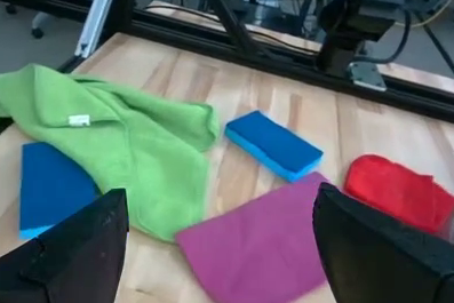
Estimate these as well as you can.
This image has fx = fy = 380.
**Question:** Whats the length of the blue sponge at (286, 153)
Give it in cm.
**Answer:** around 11 cm

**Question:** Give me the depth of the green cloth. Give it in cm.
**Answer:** around 40 cm

